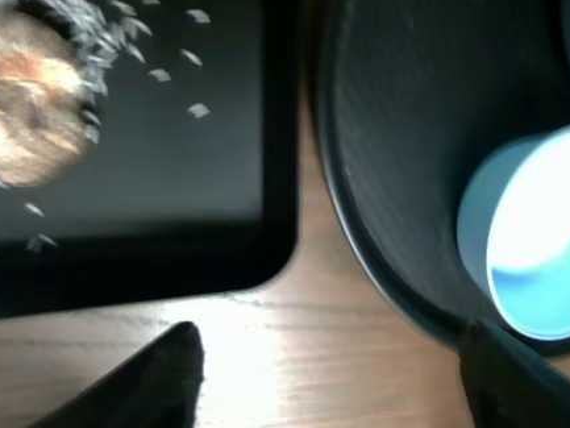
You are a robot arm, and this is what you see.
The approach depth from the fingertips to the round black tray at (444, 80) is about 0.175 meters.
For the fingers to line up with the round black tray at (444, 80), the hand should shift 0.064 meters right.
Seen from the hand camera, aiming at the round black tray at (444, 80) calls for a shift up.
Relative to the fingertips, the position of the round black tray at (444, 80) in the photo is higher.
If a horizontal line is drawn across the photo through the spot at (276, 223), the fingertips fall below it.
